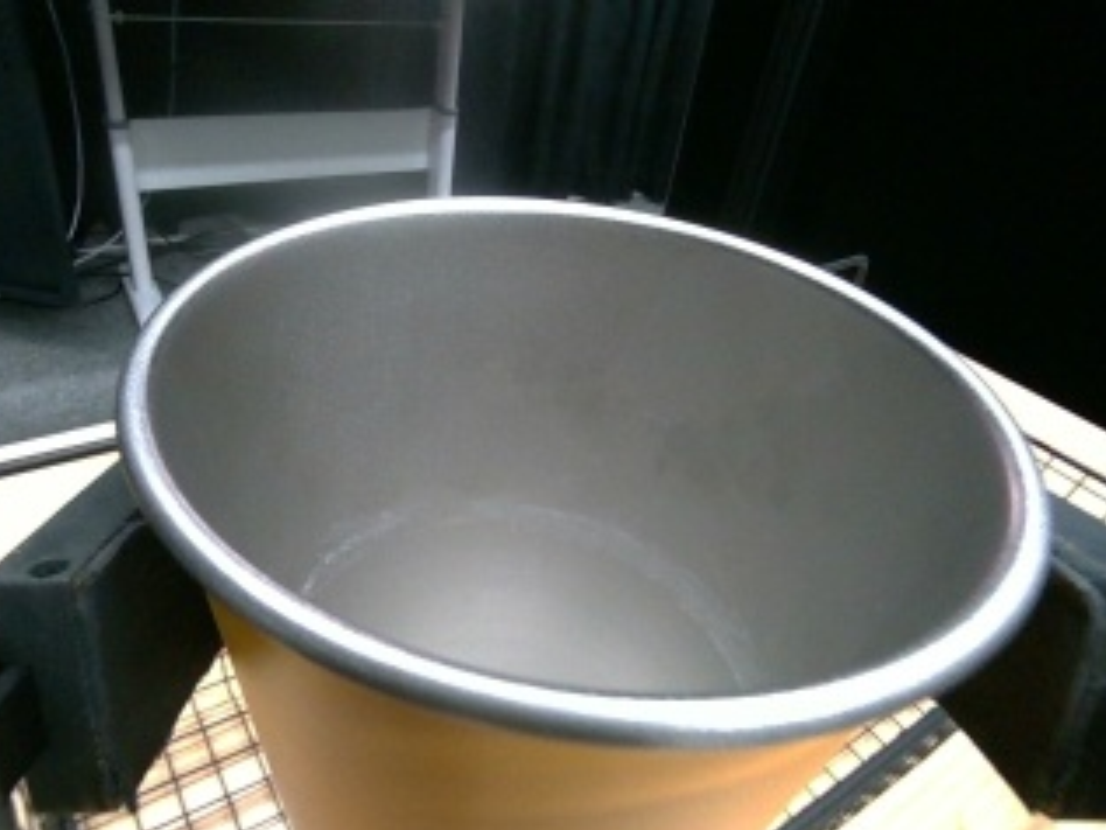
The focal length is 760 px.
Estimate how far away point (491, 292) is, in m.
0.10
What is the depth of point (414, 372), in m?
0.10
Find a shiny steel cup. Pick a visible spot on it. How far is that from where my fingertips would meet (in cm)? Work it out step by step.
Where the fingertips would meet: at (530, 471), depth ≈ 11.4 cm
Shiny steel cup: at (593, 499), depth ≈ 12.2 cm
Ahead = object depth - fingertip depth = 12.2 - 11.4 = 0.8 cm
Right of the fingertips ≈ 1.1 cm
Down from the fingertips ≈ 0.5 cm
Straight-line distance = sqrt(ahead^2 + right^2 + down^2) = sqrt(0.8^2 + 1.1^2 + 0.5^2) = 1.4 cm
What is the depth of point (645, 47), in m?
2.26
